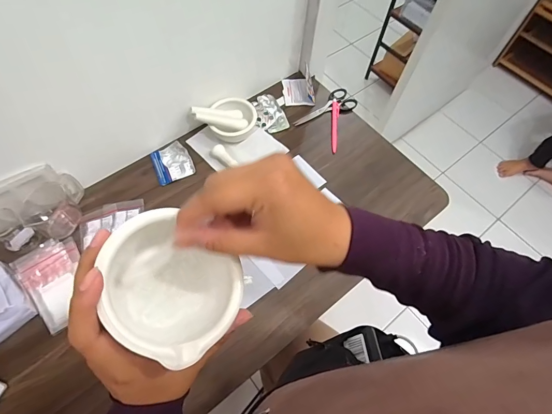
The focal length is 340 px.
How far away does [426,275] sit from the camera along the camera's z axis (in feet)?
0.854

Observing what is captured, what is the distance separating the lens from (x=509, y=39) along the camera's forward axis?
1.881 m

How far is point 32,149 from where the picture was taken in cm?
65.3

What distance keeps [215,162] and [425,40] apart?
85.4cm

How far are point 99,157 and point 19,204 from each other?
17.3 cm

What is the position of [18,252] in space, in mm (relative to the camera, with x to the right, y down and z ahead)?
(-437, 77, 586)

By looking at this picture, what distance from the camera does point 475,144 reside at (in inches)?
65.44

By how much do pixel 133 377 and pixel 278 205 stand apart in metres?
0.148

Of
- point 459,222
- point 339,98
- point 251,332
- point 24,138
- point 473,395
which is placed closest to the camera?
point 473,395

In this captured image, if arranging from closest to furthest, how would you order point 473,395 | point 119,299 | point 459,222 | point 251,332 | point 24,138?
point 473,395, point 119,299, point 251,332, point 24,138, point 459,222

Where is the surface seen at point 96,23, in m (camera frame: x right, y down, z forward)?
(-0.344, -0.353, 0.660)

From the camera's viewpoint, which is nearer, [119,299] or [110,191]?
[119,299]

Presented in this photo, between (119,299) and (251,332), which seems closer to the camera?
(119,299)

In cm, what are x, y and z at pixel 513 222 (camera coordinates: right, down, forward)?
(111.2, 7.1, 160.9)

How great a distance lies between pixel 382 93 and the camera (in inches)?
73.01

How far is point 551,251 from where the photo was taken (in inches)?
60.12

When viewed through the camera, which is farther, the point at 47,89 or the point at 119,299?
the point at 47,89

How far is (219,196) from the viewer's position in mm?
206

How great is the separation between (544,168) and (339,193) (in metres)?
1.494

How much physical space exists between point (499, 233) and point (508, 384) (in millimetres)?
1605

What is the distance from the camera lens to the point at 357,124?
0.750 m

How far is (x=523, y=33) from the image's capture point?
1823 millimetres

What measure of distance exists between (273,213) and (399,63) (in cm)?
175.6
